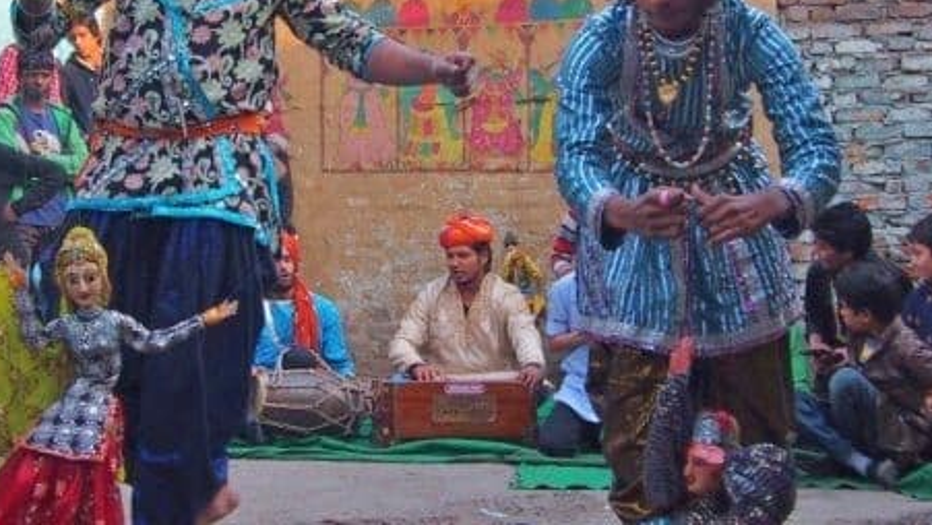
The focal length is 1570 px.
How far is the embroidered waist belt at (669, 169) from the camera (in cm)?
338.1
